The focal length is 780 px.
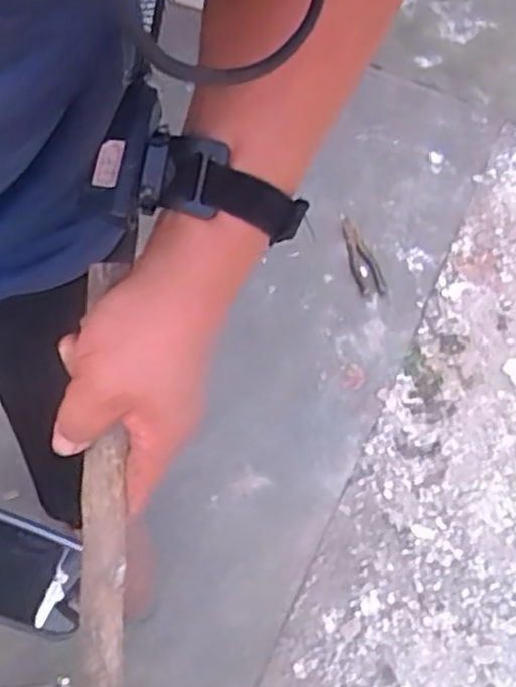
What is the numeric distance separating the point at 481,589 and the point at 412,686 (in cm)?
16.8

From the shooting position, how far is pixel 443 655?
1.063 metres

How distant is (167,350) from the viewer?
374mm

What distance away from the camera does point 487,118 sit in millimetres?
1569

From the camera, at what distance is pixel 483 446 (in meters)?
1.226

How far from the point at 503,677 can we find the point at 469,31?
1292mm

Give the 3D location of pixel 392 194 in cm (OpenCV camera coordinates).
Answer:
(24.2, -27.0, 145.2)

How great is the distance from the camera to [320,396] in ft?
4.087

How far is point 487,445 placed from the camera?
1227mm

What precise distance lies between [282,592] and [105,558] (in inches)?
28.21

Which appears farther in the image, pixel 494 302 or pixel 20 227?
pixel 494 302

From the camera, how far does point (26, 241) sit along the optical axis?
0.496m

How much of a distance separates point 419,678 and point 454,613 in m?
0.103

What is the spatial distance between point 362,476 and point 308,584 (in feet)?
0.608

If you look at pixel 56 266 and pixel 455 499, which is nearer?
pixel 56 266

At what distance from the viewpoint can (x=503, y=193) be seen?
1.483m

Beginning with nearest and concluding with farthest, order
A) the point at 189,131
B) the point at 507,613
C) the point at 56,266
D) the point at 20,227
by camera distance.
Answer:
the point at 189,131
the point at 20,227
the point at 56,266
the point at 507,613

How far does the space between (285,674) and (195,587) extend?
0.168 m

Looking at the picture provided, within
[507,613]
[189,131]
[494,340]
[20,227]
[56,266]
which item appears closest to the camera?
[189,131]

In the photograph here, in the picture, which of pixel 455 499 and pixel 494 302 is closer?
pixel 455 499

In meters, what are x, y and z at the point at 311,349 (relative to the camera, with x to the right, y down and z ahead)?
(0.084, 0.010, 1.285)

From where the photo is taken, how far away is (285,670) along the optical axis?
1035 millimetres

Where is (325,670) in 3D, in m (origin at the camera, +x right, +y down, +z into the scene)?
(0.088, 0.436, 1.041)
